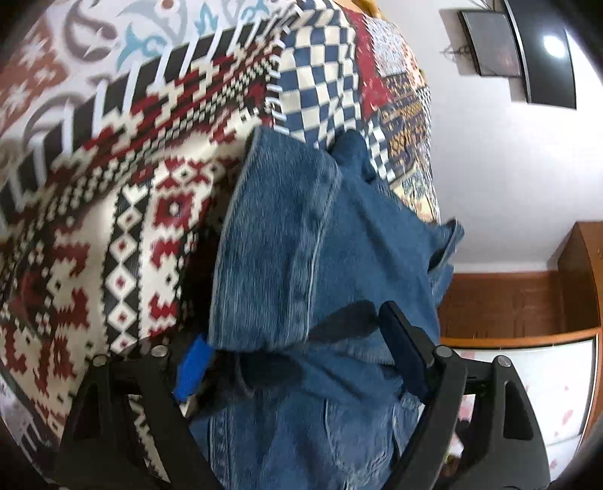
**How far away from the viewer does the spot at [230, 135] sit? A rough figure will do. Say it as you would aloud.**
four inches

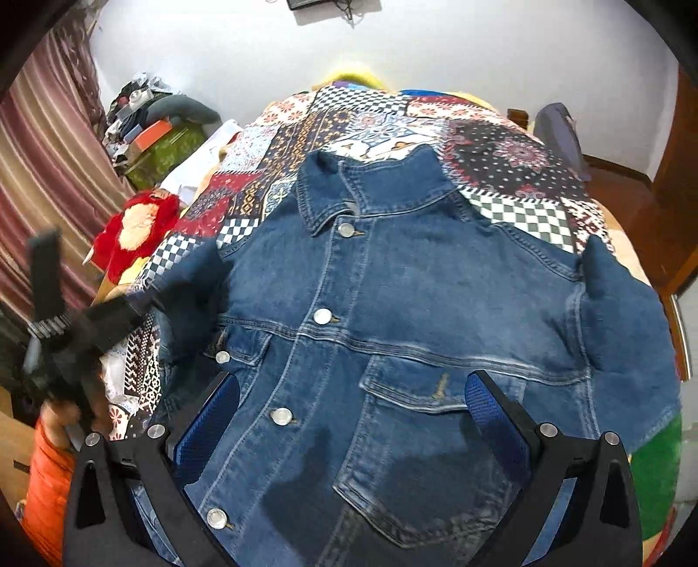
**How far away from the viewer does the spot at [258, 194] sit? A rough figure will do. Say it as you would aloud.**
sixteen inches

